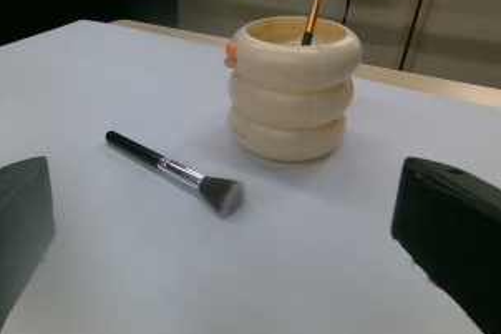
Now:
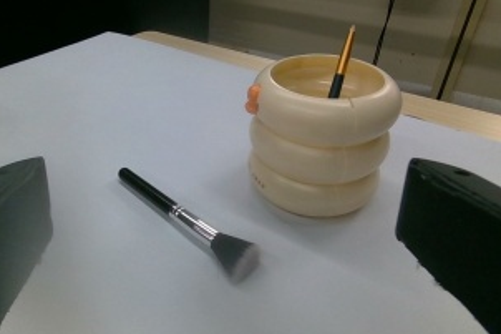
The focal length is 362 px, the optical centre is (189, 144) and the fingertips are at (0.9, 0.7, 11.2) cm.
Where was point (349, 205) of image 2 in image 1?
[321, 148]
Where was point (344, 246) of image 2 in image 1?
[319, 184]
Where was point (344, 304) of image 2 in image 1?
[322, 227]
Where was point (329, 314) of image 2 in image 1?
[310, 236]
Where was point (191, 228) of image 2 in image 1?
[180, 176]
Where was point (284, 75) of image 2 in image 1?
[258, 35]
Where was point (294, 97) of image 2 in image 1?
[269, 47]
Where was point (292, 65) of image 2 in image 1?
[264, 28]
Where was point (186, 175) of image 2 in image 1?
[171, 135]
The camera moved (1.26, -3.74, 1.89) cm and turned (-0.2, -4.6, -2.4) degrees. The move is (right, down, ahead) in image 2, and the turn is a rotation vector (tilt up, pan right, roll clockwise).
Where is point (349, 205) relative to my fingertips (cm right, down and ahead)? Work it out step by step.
Same point in image 1: (321, 148)
Lens distortion: small
With the camera's turn undone = (321, 148) rotated by (0.2, 4.6, 2.4) degrees = (355, 153)
Shift in y = 153 - 205 = -52 px
Pixels from centre = 153 - 144 = 9 px
Depth = (focal length * move down - pixels from centre * move ahead) / shift = (362 * (-3.74) - 9 * 1.89) / (-52) = (-1353.88 - 17.01) / (-52) = -1370.89 / (-52) = 26.4 cm
Right of the camera = (x - centre x) * depth / focal length = (349 - 189) * 26.4 / 362 = 11.7 cm
Down from the camera = (y - centre y) * depth / focal length = (205 - 144) * 26.4 / 362 = 4.4 cm
Offset = (right, down, depth) - fingertips = (11.7, 4.4, 26.4) - (0.9, 0.7, 11.2) = (10.8, 3.7, 15.2) cm
Would the fingertips close on that exact spot? no
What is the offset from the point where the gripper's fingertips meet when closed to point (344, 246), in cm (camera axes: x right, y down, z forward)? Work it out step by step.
Same point in image 1: (319, 184)
Lens distortion: small
With the camera's turn undone = (319, 184) rotated by (0.2, 4.6, 2.4) degrees = (351, 190)
Shift in y = 190 - 246 = -56 px
Pixels from centre = 190 - 144 = 46 px
Depth = (focal length * move down - pixels from centre * move ahead) / shift = (362 * (-3.74) - 46 * 1.89) / (-56) = (-1353.88 - 86.94) / (-56) = -1440.82 / (-56) = 25.7 cm
Right of the camera = (x - centre x) * depth / focal length = (344 - 189) * 25.7 / 362 = 11.0 cm
Down from the camera = (y - centre y) * depth / focal length = (246 - 144) * 25.7 / 362 = 7.2 cm
Offset = (right, down, depth) - fingertips = (11.0, 7.2, 25.7) - (0.9, 0.7, 11.2) = (10.1, 6.5, 14.5) cm
Would the fingertips close on that exact spot? no
